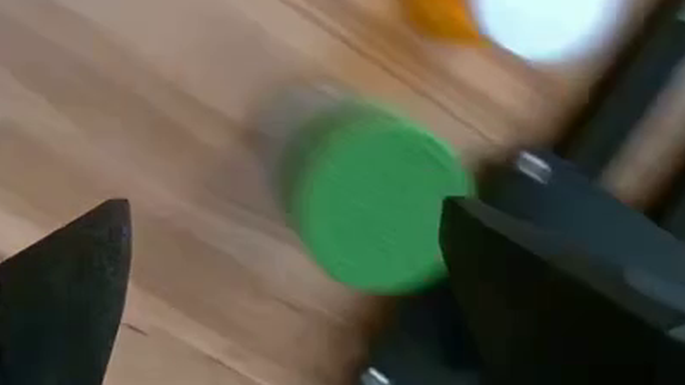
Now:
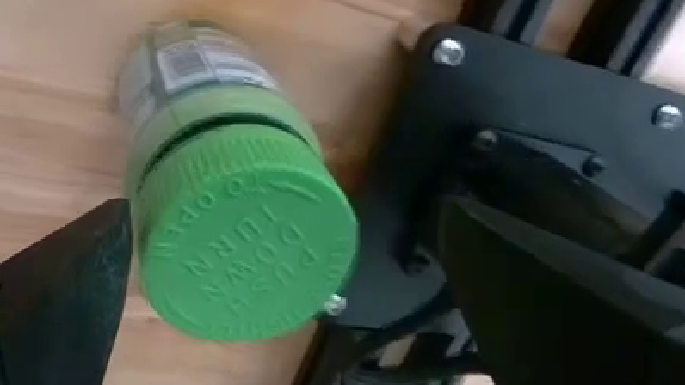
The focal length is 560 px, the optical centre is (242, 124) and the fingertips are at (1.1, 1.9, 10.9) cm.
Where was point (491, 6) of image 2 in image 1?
[569, 147]
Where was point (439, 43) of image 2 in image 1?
[521, 155]
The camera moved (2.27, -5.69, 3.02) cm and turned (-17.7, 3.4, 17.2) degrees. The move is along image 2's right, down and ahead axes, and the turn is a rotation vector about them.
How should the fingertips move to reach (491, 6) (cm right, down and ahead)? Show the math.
Match in image 1: (569, 147)
Lens distortion: small
Corrected for the turn = (569, 147) rotated by (17.7, -3.4, -17.2) degrees = (510, -123)
Disparity in y = -123 - 6 = -129 px
Pixels from centre = -123 - 124 = -247 px
Depth = (focal length × move down - pixels from centre × move ahead) / disparity = (560 × (-5.69) - (-247) × 3.02) / (-129) = (-3186.4 - (-745.94)) / (-129) = -2440.46 / (-129) = 18.9 cm
Right of the camera = (x - centre x) × depth / focal length = (491 - 242) × 18.9 / 560 = 8.4 cm
Down from the camera = (y - centre y) × depth / focal length = (6 - 124) × 18.9 / 560 = -4.0 cm
From the fingertips = (right, down, depth) - fingertips = (8.4, -4.0, 18.9) - (1.1, 1.9, 10.9) = (7.3, -5.9, 8.0) cm
Between the fingers? no
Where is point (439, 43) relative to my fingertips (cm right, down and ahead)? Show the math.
Match in image 1: (521, 155)
Lens distortion: small
Corrected for the turn = (521, 155) rotated by (17.7, -3.4, -17.2) degrees = (465, -100)
Disparity in y = -100 - 43 = -143 px
Pixels from centre = -100 - 124 = -224 px
Depth = (focal length × move down - pixels from centre × move ahead) / disparity = (560 × (-5.69) - (-224) × 3.02) / (-143) = (-3186.4 - (-676.48)) / (-143) = -2509.92 / (-143) = 17.6 cm
Right of the camera = (x - centre x) × depth / focal length = (439 - 242) × 17.6 / 560 = 6.2 cm
Down from the camera = (y - centre y) × depth / focal length = (43 - 124) × 17.6 / 560 = -2.5 cm
From the fingertips = (right, down, depth) - fingertips = (6.2, -2.5, 17.6) - (1.1, 1.9, 10.9) = (5.1, -4.4, 6.7) cm
Between the fingers? no
